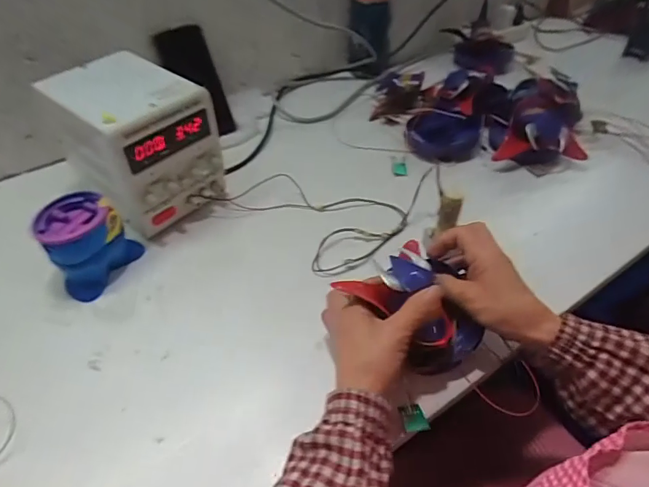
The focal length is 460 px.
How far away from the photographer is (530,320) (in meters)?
0.394

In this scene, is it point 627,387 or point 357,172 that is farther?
point 357,172

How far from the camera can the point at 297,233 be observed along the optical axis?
593mm

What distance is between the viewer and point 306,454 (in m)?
0.332

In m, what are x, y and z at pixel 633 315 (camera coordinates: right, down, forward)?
(0.526, 0.122, 0.784)

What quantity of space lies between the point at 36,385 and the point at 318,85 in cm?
65.3

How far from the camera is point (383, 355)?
0.363 metres

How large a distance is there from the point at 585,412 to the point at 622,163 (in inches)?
16.97

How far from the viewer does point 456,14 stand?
2.946ft

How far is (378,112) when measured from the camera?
764 mm

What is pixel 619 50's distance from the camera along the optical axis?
0.890 m

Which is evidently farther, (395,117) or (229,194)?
(395,117)

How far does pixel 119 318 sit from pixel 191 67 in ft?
1.337

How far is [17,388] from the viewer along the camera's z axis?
1.363ft

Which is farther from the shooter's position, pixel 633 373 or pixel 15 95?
pixel 15 95

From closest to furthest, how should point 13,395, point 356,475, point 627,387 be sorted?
1. point 356,475
2. point 627,387
3. point 13,395

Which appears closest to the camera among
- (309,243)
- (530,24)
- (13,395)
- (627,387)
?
(627,387)

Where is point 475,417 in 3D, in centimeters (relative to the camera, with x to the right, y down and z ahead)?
(20.5, 23.7, 62.8)

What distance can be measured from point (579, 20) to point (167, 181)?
111.5 centimetres

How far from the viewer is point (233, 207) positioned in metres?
0.603

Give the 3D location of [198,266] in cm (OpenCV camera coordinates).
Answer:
(-14.7, 2.7, 54.0)

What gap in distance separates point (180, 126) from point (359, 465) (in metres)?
0.393

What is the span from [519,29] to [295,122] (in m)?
0.597
